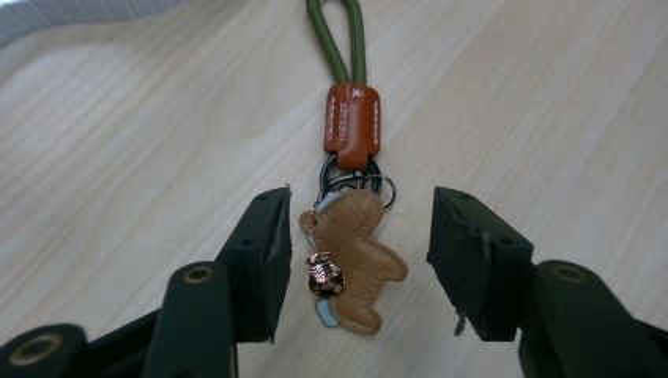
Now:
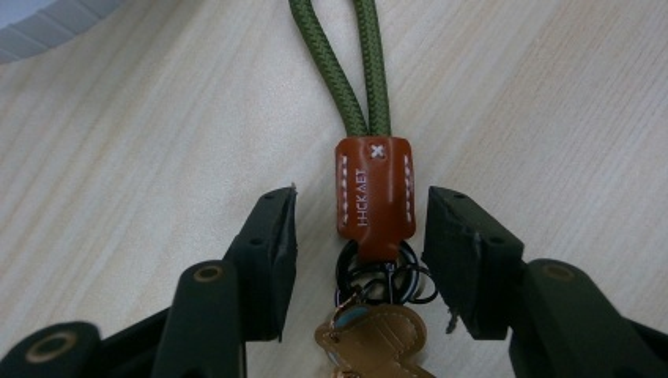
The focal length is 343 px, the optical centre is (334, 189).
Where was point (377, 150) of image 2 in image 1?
[356, 92]
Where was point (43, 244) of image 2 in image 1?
[96, 145]
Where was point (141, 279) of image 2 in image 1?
[167, 178]
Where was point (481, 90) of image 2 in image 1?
[430, 73]
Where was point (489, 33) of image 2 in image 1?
[436, 40]
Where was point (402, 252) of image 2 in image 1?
[370, 167]
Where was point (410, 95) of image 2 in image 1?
[382, 71]
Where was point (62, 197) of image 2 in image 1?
[120, 113]
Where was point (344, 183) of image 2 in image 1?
[331, 115]
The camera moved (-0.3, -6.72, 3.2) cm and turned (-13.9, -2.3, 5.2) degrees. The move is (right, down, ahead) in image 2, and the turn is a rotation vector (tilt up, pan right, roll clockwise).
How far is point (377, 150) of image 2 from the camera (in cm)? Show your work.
Same point in image 1: (356, 92)
Lens distortion: small
Without the rotation = (356, 92) rotated by (13.9, 2.3, -5.2) degrees = (359, -9)
Disparity in y = -9 - 150 = -159 px
Pixels from centre = -9 - 189 = -198 px
Depth = (focal length × move down - pixels from centre × move ahead) / disparity = (343 × (-6.72) - (-198) × 3.2) / (-159) = (-2304.96 - (-633.6)) / (-159) = -1671.36 / (-159) = 10.5 cm
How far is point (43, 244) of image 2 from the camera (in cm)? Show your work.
Same point in image 1: (96, 145)
Lens distortion: small
Without the rotation = (96, 145) rotated by (13.9, 2.3, -5.2) degrees = (97, 81)
Disparity in y = 81 - 244 = -163 px
Pixels from centre = 81 - 189 = -108 px
Depth = (focal length × move down - pixels from centre × move ahead) / disparity = (343 × (-6.72) - (-108) × 3.2) / (-163) = (-2304.96 - (-345.6)) / (-163) = -1959.36 / (-163) = 12.0 cm
